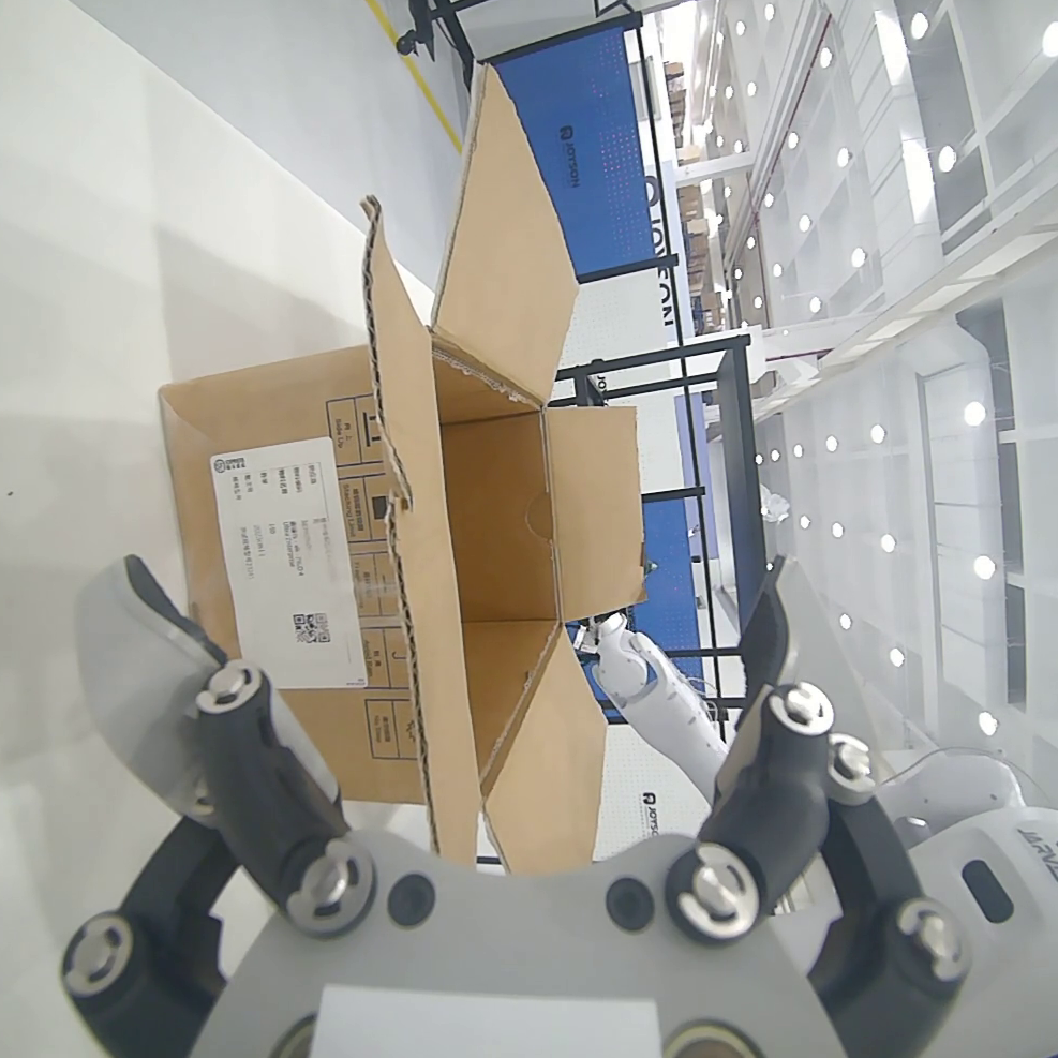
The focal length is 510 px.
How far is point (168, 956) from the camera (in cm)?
6.6
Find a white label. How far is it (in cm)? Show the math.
Pixel: (278, 496)
Edge pixels: (270, 446), (306, 687)
Span in the image = √((306 - 270)² + (687 - 446)²) = 244 px
Real span ≈ 12.8 cm
Depth = focal length · real span / span in the image = 510 · 12.8 / 244 = 26.8 cm
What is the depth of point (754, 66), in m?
4.215
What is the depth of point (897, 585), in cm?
493.7
